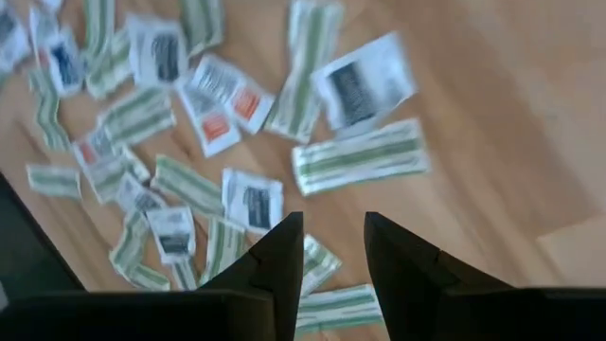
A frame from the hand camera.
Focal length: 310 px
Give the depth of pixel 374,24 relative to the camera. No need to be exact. 0.18 metres
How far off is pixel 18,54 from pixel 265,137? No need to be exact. 0.27 metres
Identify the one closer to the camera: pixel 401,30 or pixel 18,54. pixel 401,30
